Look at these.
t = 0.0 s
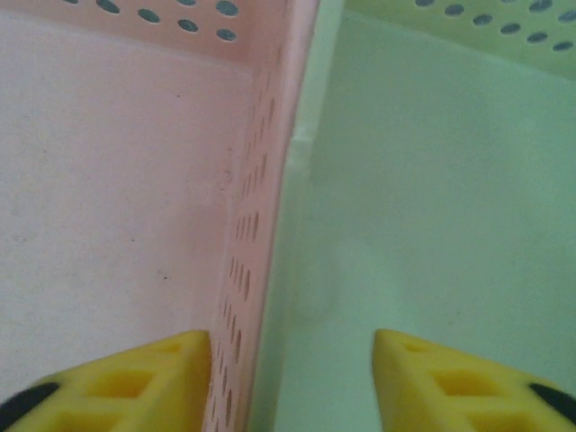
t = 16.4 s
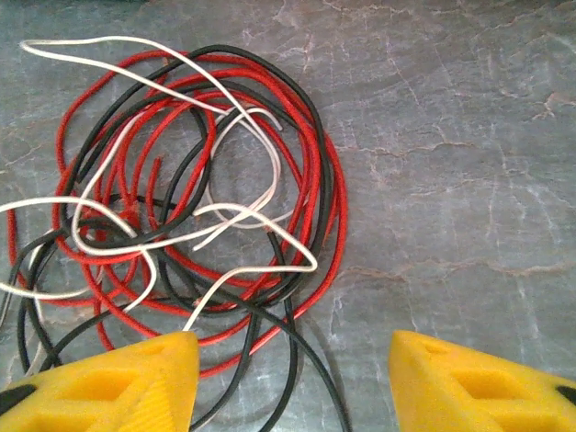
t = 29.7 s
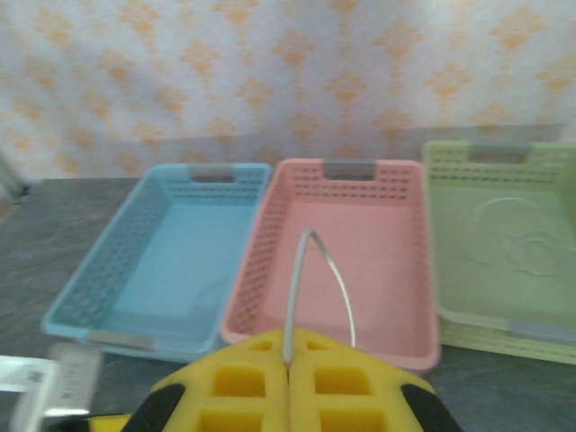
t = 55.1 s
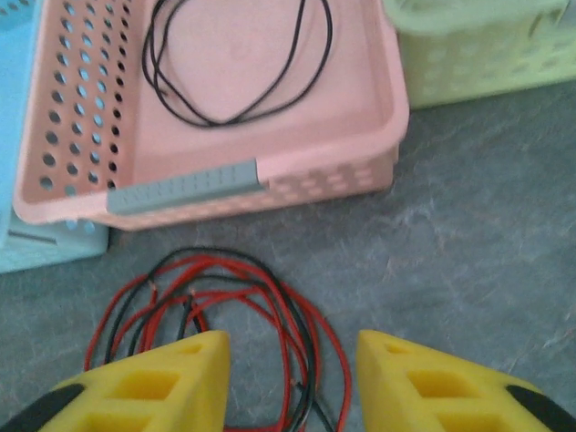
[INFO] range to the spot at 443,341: 0.188 meters
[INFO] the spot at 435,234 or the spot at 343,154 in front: the spot at 343,154
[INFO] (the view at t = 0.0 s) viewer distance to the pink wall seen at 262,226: 0.081 meters
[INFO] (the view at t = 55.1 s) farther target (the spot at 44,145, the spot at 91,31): the spot at 91,31
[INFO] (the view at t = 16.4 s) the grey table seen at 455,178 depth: 0.151 meters
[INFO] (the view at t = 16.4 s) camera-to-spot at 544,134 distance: 0.146 meters
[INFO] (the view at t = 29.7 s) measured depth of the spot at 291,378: 0.066 meters
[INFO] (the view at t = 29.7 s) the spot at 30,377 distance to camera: 0.214 meters
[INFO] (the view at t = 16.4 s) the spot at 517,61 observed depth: 0.151 meters
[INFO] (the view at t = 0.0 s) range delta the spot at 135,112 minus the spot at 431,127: -0.025 meters
